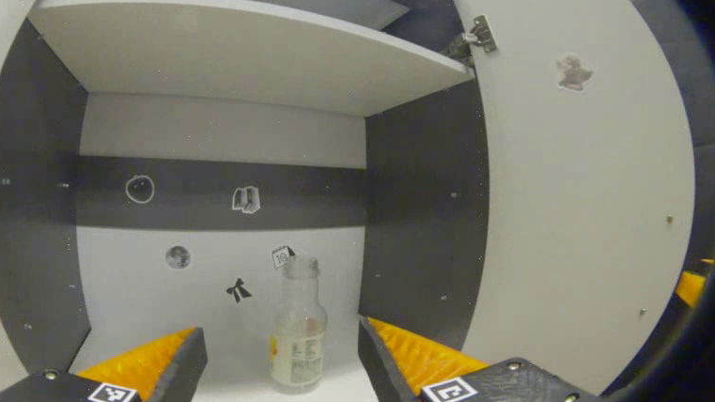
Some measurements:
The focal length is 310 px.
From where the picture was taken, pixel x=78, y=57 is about 190 mm away.
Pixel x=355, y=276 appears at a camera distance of 571 mm.
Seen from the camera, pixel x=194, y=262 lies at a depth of 404 mm.
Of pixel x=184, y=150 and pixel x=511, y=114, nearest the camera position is pixel x=511, y=114.
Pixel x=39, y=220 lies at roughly 182 mm from the camera.
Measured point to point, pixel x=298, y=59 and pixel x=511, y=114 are 267 mm apart.
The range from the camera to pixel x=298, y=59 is 313 mm.
